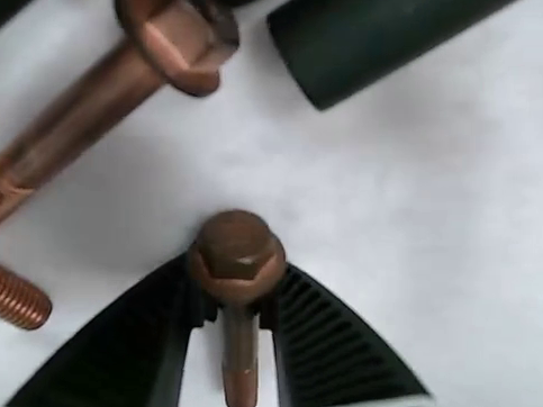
(1) Farther one, the surface at (x=355, y=47) or the surface at (x=476, y=376)?
A. the surface at (x=476, y=376)
B. the surface at (x=355, y=47)
Solution: A. the surface at (x=476, y=376)
(2) Please tell me the depth of the bolt at pixel (x=236, y=363) as seen from the camera.
A. 13.3 cm
B. 27.1 cm
C. 55.2 cm
Solution: A. 13.3 cm
(3) Tell me the distance from the viewpoint to the bench at pixel (x=476, y=258).
A. 13.6 cm
B. 6.9 cm
Solution: A. 13.6 cm
(4) For the surface at (x=47, y=164) and the surface at (x=444, y=184), which is farther from the camera?
A. the surface at (x=47, y=164)
B. the surface at (x=444, y=184)
Solution: B. the surface at (x=444, y=184)
(5) From this vantage point, how far off is the surface at (x=350, y=178)?
A. 6.8 cm
B. 3.8 cm
C. 11.9 cm
Solution: C. 11.9 cm
